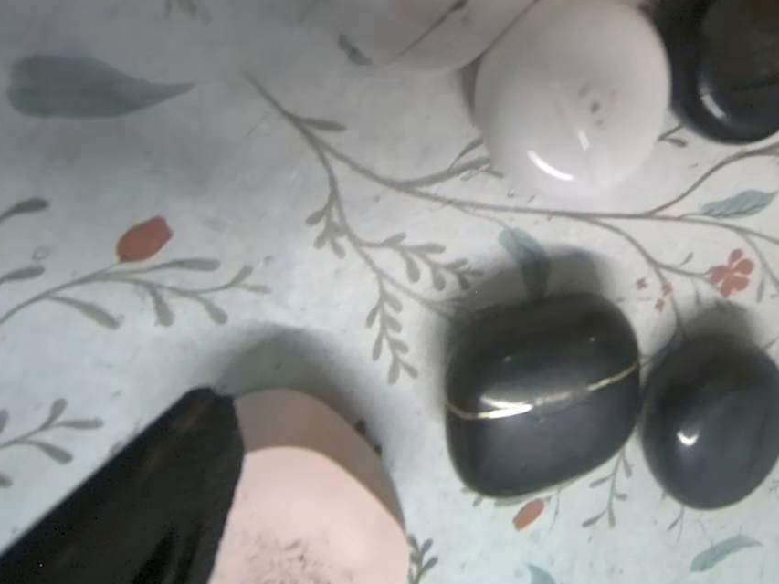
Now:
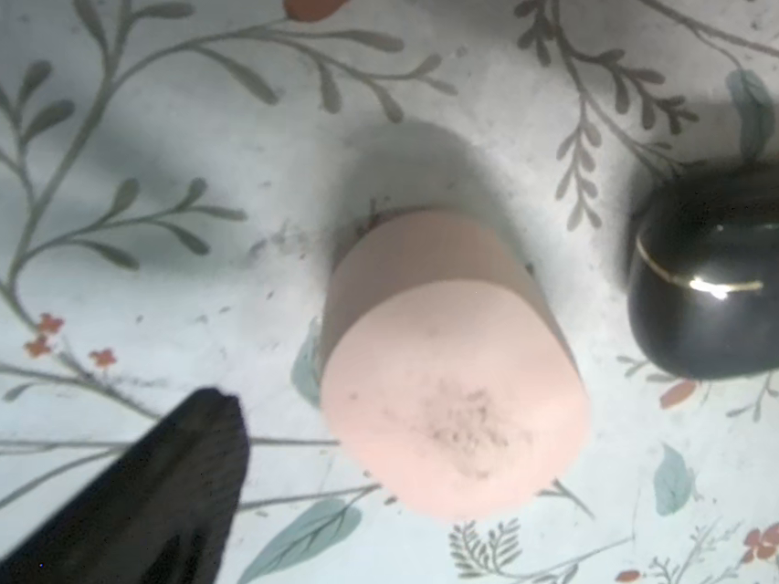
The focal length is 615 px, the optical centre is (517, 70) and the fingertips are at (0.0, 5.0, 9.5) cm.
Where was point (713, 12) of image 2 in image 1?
[473, 191]
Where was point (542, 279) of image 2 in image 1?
[372, 431]
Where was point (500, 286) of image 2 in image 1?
[302, 448]
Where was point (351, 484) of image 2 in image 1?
out of view
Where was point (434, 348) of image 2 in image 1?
[249, 511]
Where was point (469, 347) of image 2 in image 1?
[280, 504]
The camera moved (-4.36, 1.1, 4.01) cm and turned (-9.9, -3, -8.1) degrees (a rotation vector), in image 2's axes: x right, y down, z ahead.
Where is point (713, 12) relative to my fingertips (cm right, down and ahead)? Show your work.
Match in image 1: (473, 191)
Lens distortion: small
With the camera's turn undone = (473, 191) rotated by (9.9, 3, 8.1) degrees = (497, 78)
Shift in x = 497 − 713 = -216 px
Pixels from centre = 497 − 517 = -20 px
Depth = (focal length × move right − pixels from centre × move ahead) / shift = (615 × (-4.36) − (-20) × 4.01) / (-216) = (-2681.4 − (-80.2)) / (-216) = -2601.2 / (-216) = 12.0 cm
Right of the camera = (x − centre x) × depth / focal length = (713 − 517) × 12.0 / 615 = 3.8 cm
Down from the camera = (y − centre y) × depth / focal length = (12 − 70) × 12.0 / 615 = -1.1 cm
From the fingertips = (right, down, depth) − fingertips = (3.8, -1.1, 12.0) − (0.0, 5.0, 9.5) = (3.8, -6.1, 2.5) cm
Would closing now pinch that exact spot? no
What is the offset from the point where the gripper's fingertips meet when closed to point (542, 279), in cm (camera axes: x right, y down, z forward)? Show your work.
Match in image 1: (372, 431)
Lens distortion: small
With the camera's turn undone = (372, 431) rotated by (9.9, 3, 8.1) degrees = (377, 278)
Shift in x = 377 − 542 = -165 px
Pixels from centre = 377 − 517 = -140 px
Depth = (focal length × move right − pixels from centre × move ahead) / shift = (615 × (-4.36) − (-140) × 4.01) / (-165) = (-2681.4 − (-561.4)) / (-165) = -2120 / (-165) = 12.8 cm
Right of the camera ≈ 0.5 cm
Down from the camera ≈ 4.1 cm
From the fingertips = (right, down, depth) − fingertips = (0.5, 4.1, 12.8) − (0.0, 5.0, 9.5) = (0.5, -0.9, 3.3) cm
Would closing now pinch that exact spot? no
